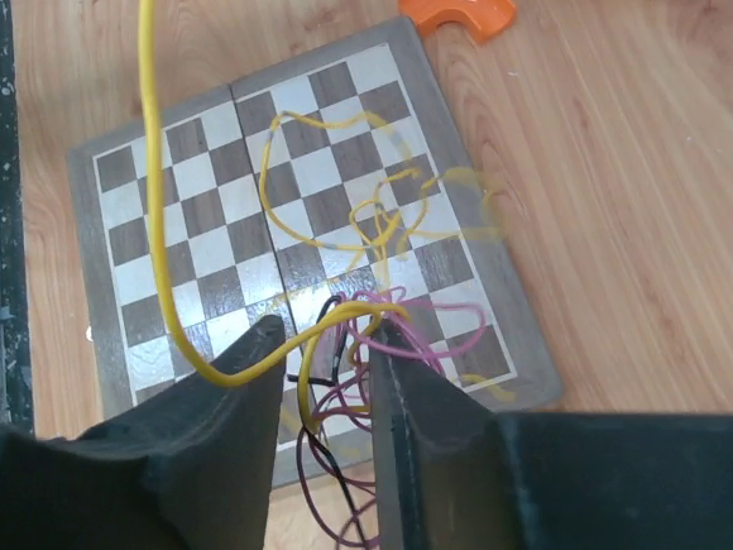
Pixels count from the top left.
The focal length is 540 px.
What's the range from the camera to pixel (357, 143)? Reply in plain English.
Pixel (357, 143) sits about 37.7cm away.
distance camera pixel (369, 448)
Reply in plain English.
32.7cm, roughly.
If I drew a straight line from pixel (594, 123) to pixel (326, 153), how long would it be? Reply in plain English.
~18.7cm
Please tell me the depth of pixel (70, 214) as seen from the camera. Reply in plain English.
It's 43.1cm away.
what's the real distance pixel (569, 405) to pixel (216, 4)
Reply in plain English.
It comes to 42.1cm.
